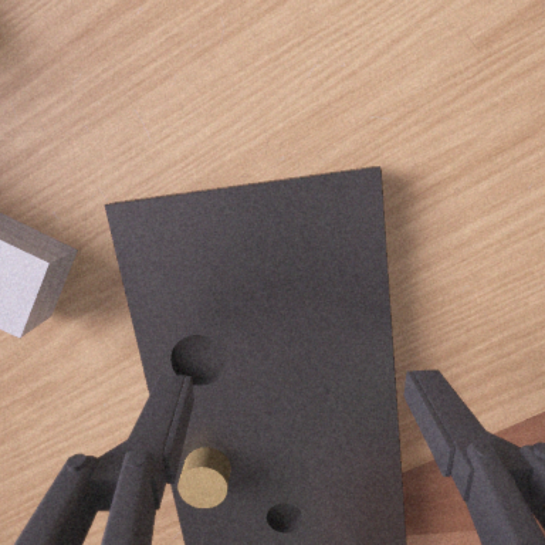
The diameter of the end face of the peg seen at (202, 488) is 2.1cm.
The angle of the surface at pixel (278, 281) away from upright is 90°.
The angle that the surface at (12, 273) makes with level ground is 0°.
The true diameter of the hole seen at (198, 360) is 2.4cm.
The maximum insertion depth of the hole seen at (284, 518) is 0.6cm.
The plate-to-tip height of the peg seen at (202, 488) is 1.3cm.
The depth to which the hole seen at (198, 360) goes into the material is 0.7cm.
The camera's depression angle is 75°.
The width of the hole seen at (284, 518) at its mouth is 1.7cm.
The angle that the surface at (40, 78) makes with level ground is 0°.
